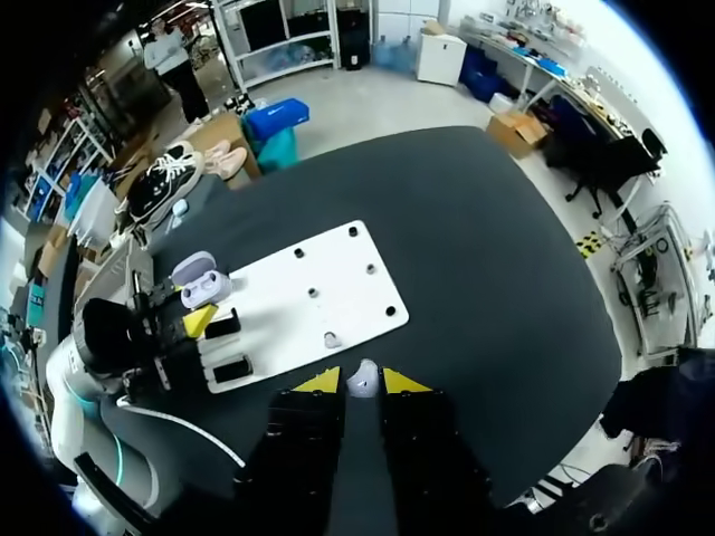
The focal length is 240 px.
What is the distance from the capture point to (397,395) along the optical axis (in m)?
0.09

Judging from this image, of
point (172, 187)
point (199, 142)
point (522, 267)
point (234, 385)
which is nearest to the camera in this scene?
point (234, 385)

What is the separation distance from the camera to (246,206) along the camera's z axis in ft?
1.20

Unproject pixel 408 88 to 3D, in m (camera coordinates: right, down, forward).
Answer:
(0.463, -1.941, 1.768)

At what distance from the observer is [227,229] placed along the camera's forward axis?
350 millimetres

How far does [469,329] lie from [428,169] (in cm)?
28.1

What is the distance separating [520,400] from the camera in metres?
0.25

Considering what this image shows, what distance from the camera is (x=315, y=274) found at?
1.012ft

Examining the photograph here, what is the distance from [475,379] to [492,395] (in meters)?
0.04

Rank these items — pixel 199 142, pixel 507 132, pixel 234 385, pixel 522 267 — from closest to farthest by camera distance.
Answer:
pixel 234 385, pixel 522 267, pixel 199 142, pixel 507 132

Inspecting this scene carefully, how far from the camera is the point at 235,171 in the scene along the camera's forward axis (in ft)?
2.30

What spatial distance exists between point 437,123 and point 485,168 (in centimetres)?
161.0

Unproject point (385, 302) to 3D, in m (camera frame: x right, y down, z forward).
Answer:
(0.029, 0.027, 0.294)

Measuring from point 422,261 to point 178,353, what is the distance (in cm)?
40.9

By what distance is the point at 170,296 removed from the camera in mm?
177

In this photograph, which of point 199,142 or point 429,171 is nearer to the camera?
point 429,171

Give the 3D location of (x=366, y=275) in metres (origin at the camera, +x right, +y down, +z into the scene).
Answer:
(0.006, -0.007, 0.306)

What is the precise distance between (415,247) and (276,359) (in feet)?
0.79

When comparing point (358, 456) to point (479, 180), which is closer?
point (358, 456)

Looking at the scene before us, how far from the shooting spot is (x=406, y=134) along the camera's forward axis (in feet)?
1.35

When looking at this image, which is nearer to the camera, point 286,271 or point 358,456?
point 358,456

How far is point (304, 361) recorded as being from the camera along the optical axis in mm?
273

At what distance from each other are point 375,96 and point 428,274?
87.09 inches
